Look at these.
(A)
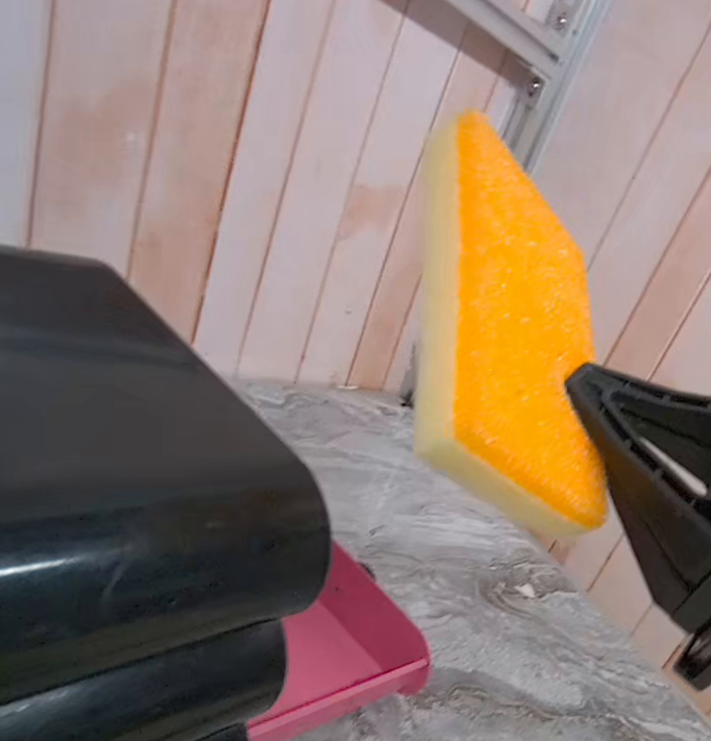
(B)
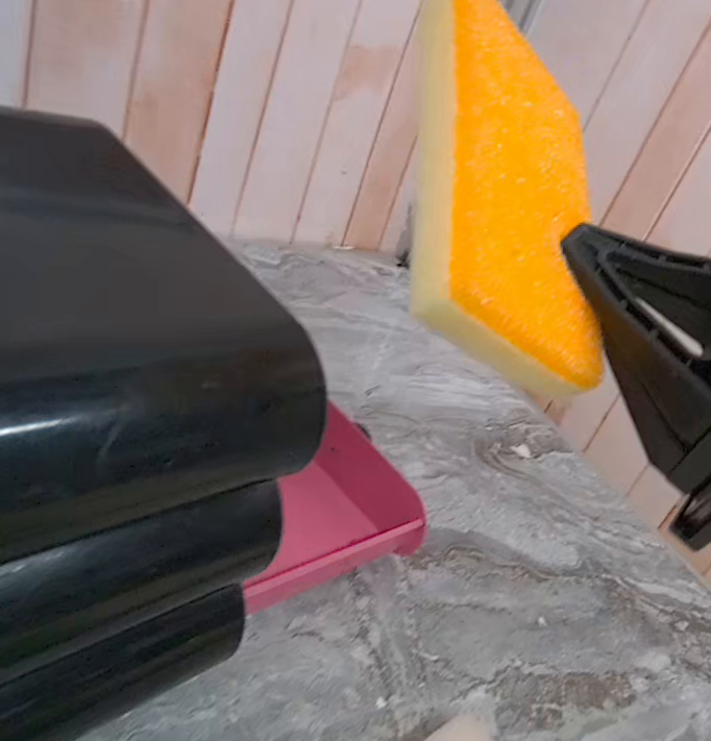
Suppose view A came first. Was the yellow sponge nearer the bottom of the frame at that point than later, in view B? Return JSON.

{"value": "yes"}

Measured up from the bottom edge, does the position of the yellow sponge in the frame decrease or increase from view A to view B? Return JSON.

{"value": "increase"}

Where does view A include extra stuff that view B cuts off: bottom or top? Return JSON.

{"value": "top"}

